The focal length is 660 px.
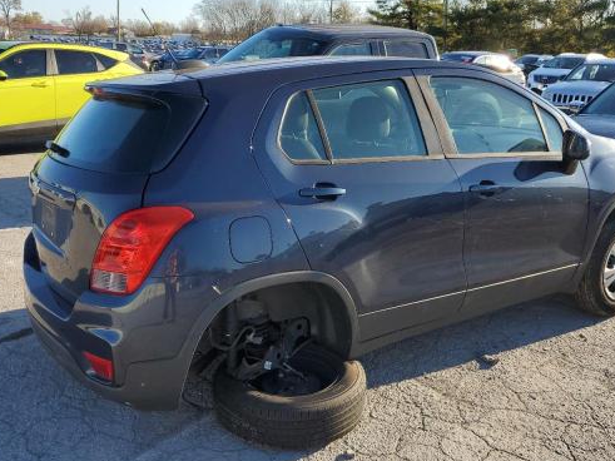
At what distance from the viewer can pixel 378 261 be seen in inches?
128

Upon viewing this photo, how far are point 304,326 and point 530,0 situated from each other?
55.4 m

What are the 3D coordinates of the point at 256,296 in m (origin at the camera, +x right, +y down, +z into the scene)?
(-0.24, 0.30, 3.10)

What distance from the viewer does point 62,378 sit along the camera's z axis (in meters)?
3.78

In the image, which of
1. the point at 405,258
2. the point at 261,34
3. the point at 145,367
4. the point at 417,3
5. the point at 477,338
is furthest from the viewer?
the point at 417,3

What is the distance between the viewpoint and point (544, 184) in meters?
3.93

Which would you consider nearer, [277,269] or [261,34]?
[277,269]

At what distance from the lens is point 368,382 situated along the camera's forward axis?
3744 mm

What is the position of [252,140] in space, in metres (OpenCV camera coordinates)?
(-0.24, -0.40, 2.97)

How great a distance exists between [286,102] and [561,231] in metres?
2.03

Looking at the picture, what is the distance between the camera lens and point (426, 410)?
3.45 metres

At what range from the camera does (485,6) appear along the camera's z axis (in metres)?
52.6

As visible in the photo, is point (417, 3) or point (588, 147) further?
point (417, 3)

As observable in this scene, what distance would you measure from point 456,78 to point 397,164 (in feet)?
2.47

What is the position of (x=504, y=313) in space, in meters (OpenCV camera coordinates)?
(1.42, 0.60, 4.73)

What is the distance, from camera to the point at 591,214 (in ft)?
13.8

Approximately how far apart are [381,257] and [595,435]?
138 cm

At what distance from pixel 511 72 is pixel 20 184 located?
10008mm

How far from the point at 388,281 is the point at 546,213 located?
126cm

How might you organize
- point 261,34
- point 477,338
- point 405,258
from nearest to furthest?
point 405,258 < point 477,338 < point 261,34

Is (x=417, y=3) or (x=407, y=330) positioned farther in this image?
(x=417, y=3)

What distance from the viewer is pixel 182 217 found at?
8.98ft

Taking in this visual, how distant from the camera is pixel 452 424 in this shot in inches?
131
